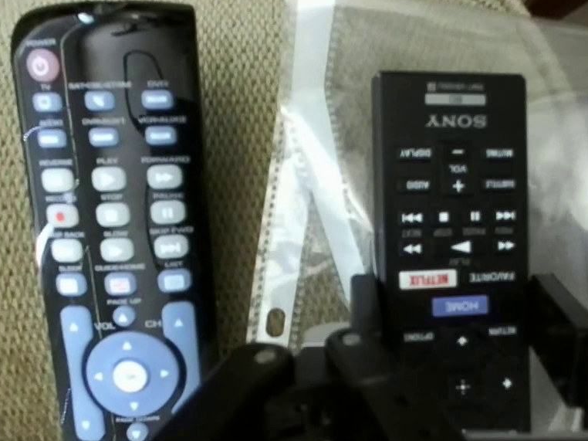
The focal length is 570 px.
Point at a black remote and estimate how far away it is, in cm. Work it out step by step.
Position in the image: (105, 53)
Edge pixels: (37, 258), (209, 245)
Size in pixels = √((209 - 37)² + (258 - 245)²) = 172 px
Real size ≈ 4.7 cm
Distance = focal length · real size / size in pixels = 570 · 4.7 / 172 = 15.6 cm
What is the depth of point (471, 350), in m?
0.157
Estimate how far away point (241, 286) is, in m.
0.186
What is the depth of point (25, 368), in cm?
18.8
